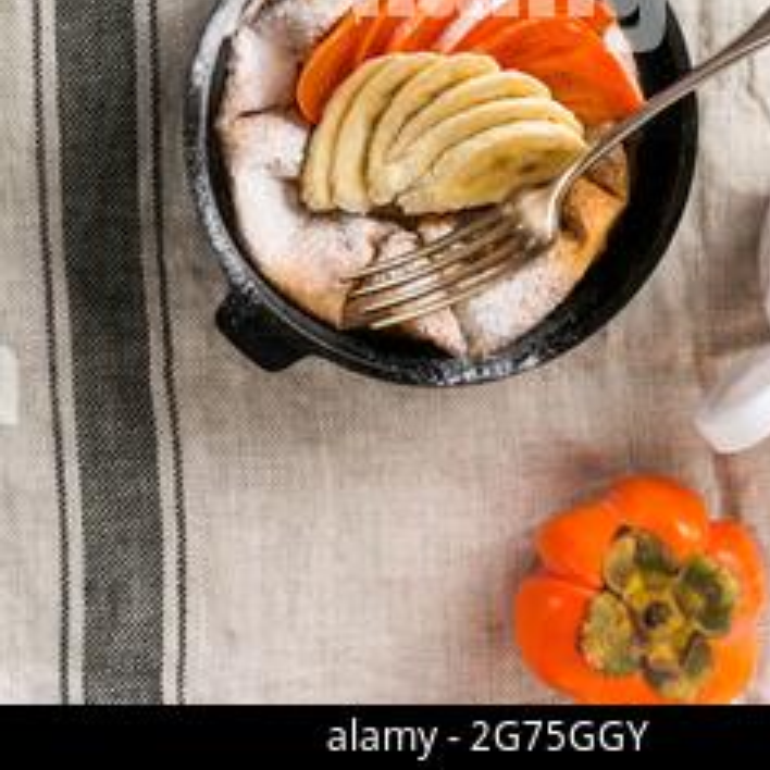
A ruler laid along the banana slice at pixel 464,128 would read about 5 cm.
Relative to the camera, the banana slice at pixel 464,128 sits at a depth of 97 cm.
The scene depth at the fork handle at pixel 765,30 is 97 cm.
